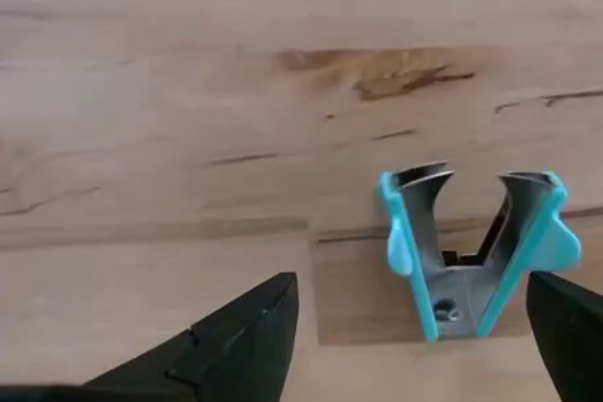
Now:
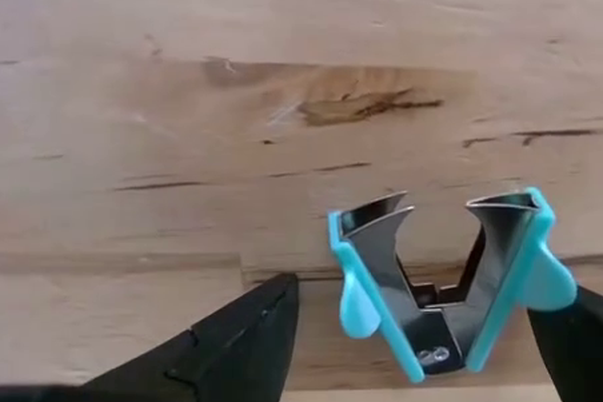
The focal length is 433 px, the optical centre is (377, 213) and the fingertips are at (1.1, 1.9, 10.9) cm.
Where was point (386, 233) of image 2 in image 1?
[425, 198]
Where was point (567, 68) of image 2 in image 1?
[580, 39]
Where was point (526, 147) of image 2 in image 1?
[549, 109]
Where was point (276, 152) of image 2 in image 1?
[337, 125]
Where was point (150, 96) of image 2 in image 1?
[233, 84]
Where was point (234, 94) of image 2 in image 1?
[302, 77]
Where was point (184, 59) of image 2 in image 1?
[262, 51]
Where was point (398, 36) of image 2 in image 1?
[436, 21]
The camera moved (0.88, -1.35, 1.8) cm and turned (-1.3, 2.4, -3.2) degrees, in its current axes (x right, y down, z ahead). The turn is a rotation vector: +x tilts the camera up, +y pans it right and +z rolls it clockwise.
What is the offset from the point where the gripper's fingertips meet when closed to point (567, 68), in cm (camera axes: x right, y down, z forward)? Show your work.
Match in image 1: (580, 39)
Lens distortion: small
With the camera's turn undone = (580, 39) rotated by (1.3, -2.4, 3.2) degrees = (569, 42)
Disparity in y = 42 − 68 = -26 px
Pixels from centre = 42 − 213 = -171 px
Depth = (focal length × move down − pixels from centre × move ahead) / disparity = (433 × (-1.35) − (-171) × 1.8) / (-26) = (-584.55 − (-307.8)) / (-26) = -276.75 / (-26) = 10.6 cm
Right of the camera = (x − centre x) × depth / focal length = (567 − 377) × 10.6 / 433 = 4.7 cm
Down from the camera = (y − centre y) × depth / focal length = (68 − 213) × 10.6 / 433 = -3.5 cm
From the fingertips = (right, down, depth) − fingertips = (4.7, -3.5, 10.6) − (1.1, 1.9, 10.9) = (3.6, -5.4, -0.3) cm
Would the fingertips close on that exact spot? no
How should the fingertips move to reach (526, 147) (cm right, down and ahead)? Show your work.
Match in image 1: (549, 109)
Lens distortion: small
With the camera's turn undone = (549, 109) rotated by (1.3, -2.4, 3.2) degrees = (535, 109)
Disparity in y = 109 − 147 = -38 px
Pixels from centre = 109 − 213 = -104 px
Depth = (focal length × move down − pixels from centre × move ahead) / disparity = (433 × (-1.35) − (-104) × 1.8) / (-38) = (-584.55 − (-187.2)) / (-38) = -397.35 / (-38) = 10.5 cm
Right of the camera = (x − centre x) × depth / focal length = (526 − 377) × 10.5 / 433 = 3.6 cm
Down from the camera = (y − centre y) × depth / focal length = (147 − 213) × 10.5 / 433 = -1.6 cm
From the fingertips = (right, down, depth) − fingertips = (3.6, -1.6, 10.5) − (1.1, 1.9, 10.9) = (2.5, -3.5, -0.4) cm
Would the fingertips close on that exact spot? no
